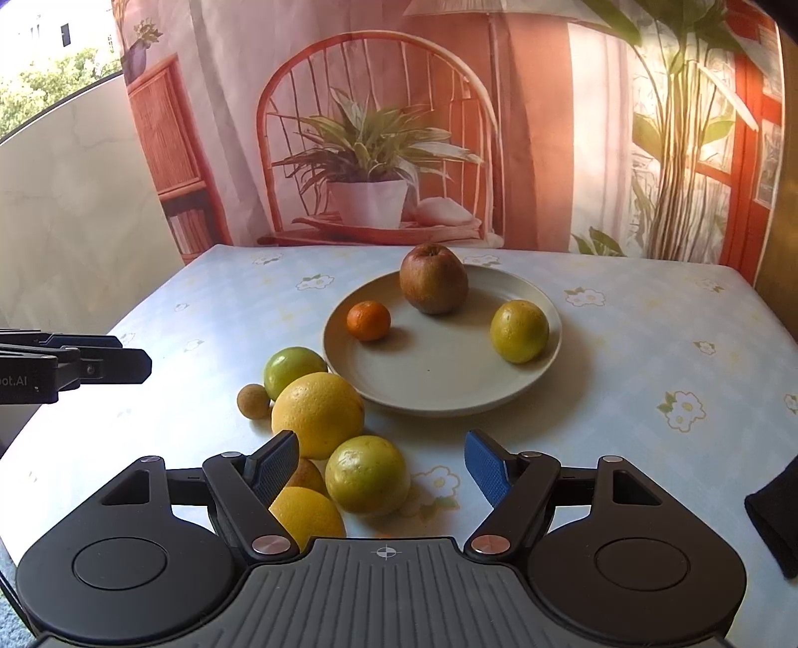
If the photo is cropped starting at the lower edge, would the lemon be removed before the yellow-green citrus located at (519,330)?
Yes
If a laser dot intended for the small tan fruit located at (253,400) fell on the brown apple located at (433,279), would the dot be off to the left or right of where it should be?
Right
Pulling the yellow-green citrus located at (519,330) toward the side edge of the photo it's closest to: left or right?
Right
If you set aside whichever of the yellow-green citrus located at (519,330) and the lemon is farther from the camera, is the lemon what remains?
Yes
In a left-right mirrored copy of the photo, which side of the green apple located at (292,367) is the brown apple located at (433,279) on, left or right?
Left
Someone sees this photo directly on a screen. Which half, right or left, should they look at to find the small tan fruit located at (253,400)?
Left
